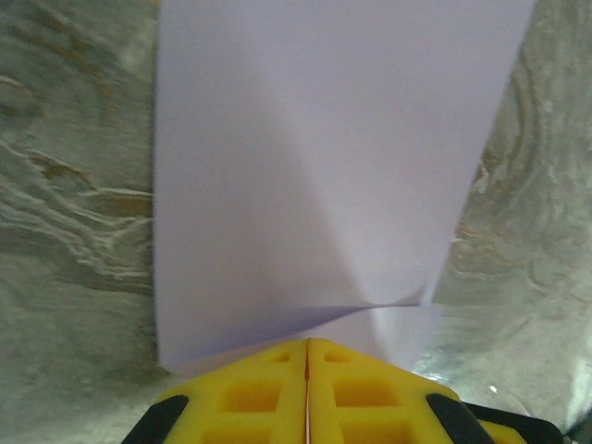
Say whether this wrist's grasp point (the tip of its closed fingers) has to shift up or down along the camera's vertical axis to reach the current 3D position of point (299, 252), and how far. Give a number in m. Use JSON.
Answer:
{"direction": "up", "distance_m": 0.027}

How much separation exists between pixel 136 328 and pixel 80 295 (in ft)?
0.048

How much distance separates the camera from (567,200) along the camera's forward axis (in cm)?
18.0

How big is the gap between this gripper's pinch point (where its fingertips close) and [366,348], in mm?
44

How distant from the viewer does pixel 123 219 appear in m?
0.069

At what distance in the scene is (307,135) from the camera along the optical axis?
85mm

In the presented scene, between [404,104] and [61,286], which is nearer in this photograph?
[61,286]

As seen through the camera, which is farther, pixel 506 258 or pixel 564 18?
pixel 506 258

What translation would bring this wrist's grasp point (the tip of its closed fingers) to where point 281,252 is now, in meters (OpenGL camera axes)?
(-0.006, 0.027, 0.000)

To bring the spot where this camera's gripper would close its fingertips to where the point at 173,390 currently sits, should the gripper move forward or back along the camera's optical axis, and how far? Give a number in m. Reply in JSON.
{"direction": "back", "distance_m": 0.028}

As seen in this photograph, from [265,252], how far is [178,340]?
0.096 ft

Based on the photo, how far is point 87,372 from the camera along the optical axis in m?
0.076

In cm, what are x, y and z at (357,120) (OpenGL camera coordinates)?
(1.4, 2.6, -9.1)

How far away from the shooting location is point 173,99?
0.218ft

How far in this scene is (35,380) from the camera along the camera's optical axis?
71 mm

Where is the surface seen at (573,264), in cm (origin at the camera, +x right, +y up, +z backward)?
(16.8, -2.6, -22.0)

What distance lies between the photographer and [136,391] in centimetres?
8.4

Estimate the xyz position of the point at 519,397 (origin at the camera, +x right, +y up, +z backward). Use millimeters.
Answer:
(158, -126, -259)

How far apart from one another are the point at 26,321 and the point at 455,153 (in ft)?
0.395

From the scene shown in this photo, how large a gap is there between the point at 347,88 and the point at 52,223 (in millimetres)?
68

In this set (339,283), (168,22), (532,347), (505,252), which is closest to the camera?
(168,22)

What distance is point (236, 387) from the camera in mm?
70

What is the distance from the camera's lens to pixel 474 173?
0.419 ft

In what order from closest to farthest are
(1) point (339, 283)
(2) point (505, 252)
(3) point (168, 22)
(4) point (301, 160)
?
(3) point (168, 22)
(4) point (301, 160)
(1) point (339, 283)
(2) point (505, 252)

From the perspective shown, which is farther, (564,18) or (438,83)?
(564,18)

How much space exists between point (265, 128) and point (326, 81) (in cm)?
1.8

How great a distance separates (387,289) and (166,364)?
0.073 m
